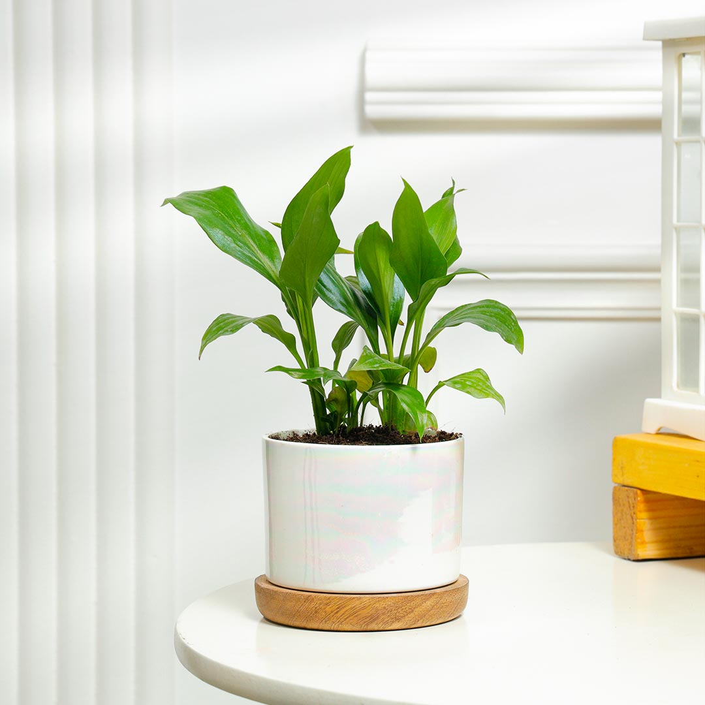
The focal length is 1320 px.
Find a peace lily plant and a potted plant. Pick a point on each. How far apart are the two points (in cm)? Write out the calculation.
Peace lily plant: pixel (356, 297), depth: about 79.7 cm
Potted plant: pixel (347, 461), depth: about 74.4 cm
Offset in the image plane: about 9.5 cm
Depth offset = 79.7 - 74.4 = 5.3 cm
Total distance = sqrt(offset in the image plane^2 + depth offset^2) = sqrt(9.5^2 + 5.3^2) = 10.9 cm
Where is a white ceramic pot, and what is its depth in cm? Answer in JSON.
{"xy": [363, 516], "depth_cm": 74.5}
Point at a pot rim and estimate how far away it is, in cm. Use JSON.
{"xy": [358, 447], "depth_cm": 74.4}
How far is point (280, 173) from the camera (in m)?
1.109
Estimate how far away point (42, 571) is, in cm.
109.8
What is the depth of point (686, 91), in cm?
94.0
